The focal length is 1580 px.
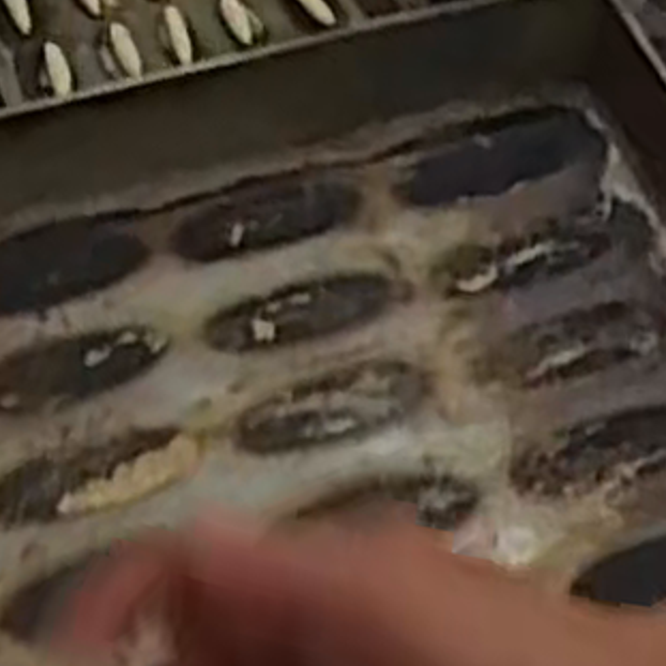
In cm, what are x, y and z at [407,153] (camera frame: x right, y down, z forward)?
(3.8, -9.1, 79.9)

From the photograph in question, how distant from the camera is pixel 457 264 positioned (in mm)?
750

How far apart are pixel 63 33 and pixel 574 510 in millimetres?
957

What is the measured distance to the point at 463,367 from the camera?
2.337ft

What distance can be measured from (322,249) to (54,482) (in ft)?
0.574

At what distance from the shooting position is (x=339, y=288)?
74.8 centimetres

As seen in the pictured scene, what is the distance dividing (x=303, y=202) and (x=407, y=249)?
6.0cm

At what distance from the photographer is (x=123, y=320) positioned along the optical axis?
0.735 metres

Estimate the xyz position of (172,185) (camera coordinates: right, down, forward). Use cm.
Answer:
(-8.2, -7.5, 80.0)

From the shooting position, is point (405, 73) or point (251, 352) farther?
point (405, 73)

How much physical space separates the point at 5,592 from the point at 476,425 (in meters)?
0.214

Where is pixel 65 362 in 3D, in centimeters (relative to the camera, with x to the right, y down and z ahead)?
(-12.5, 1.4, 73.0)

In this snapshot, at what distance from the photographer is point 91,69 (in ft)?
4.743

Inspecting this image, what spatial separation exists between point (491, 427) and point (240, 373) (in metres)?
0.116

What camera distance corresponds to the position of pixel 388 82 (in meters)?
0.798

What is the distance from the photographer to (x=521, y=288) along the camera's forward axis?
0.740m

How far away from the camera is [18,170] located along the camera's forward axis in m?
0.782

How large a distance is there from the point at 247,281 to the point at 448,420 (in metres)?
0.123

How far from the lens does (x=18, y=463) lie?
27.09 inches
